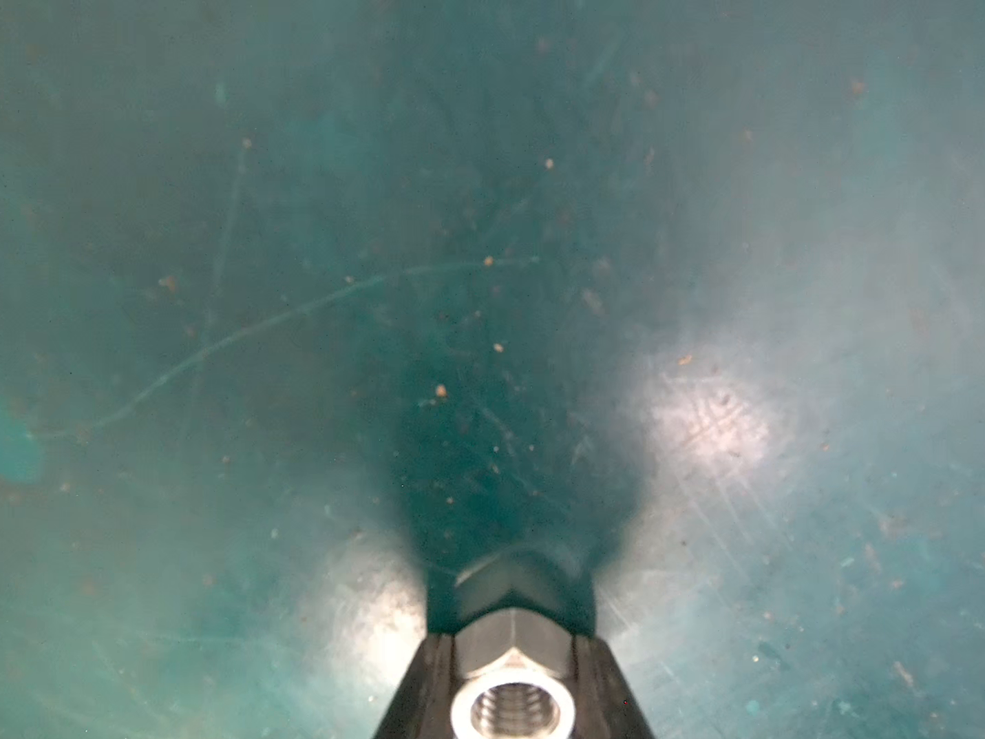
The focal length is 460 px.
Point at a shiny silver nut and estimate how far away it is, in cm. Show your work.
Location: (513, 635)
Edge pixels: (455, 644), (571, 643)
Size in pixels = √((571 - 455)² + (644 - 643)²) = 116 px
Physical size ≈ 2.2 cm
Depth = focal length · physical size / size in pixels = 460 · 2.2 / 116 = 8.7 cm
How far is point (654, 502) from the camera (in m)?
0.086
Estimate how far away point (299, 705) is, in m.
0.099
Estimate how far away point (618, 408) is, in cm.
8.0
